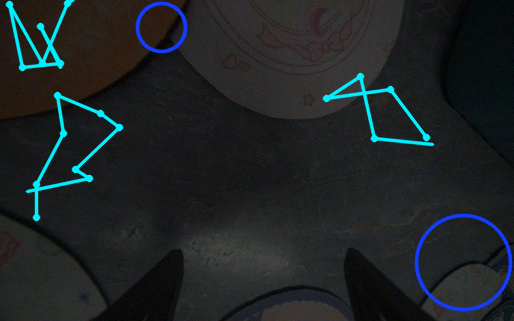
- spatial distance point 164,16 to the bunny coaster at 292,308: 7.9 inches
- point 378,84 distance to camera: 5.6 inches
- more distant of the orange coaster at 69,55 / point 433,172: point 433,172
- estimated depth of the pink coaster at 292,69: 4.6 inches
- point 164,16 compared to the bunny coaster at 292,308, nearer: point 164,16
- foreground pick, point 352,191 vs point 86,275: point 86,275
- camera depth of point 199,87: 4.1 inches
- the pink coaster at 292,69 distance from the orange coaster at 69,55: 4.5 inches
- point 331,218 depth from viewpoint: 5.7 inches
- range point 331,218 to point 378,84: 4.2 inches
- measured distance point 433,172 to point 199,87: 8.7 inches
